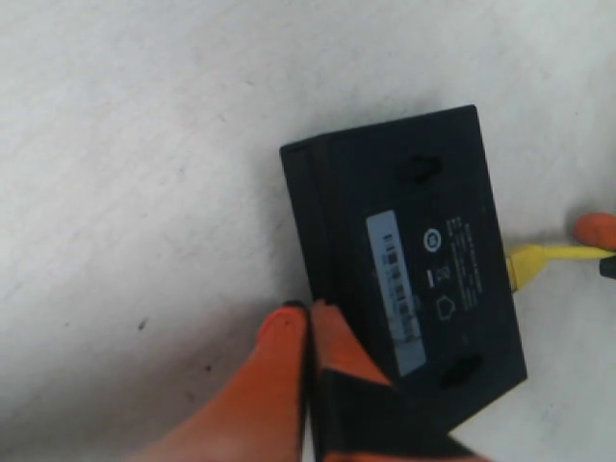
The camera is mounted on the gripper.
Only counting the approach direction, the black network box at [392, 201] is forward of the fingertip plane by 0.011 metres.
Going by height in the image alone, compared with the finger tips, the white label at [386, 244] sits higher.
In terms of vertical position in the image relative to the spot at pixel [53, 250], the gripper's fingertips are further down.
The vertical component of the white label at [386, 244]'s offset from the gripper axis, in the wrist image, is 0.022 metres up.
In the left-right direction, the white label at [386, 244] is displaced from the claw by 0.018 metres to the right.
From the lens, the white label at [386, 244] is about 0.117 metres away.
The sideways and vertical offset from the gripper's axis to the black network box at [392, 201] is 0.020 metres to the right and 0.032 metres up.
